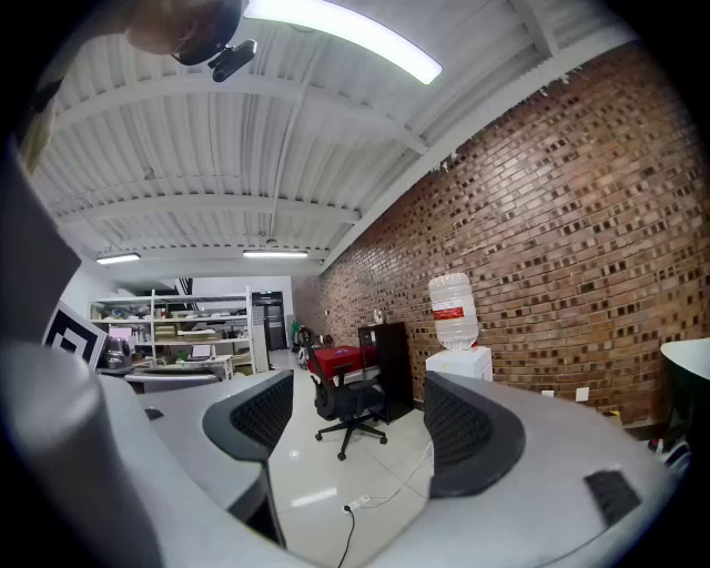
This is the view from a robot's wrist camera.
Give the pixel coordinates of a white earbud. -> Not in the image
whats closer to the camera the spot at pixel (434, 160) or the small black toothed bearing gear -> Small black toothed bearing gear not visible
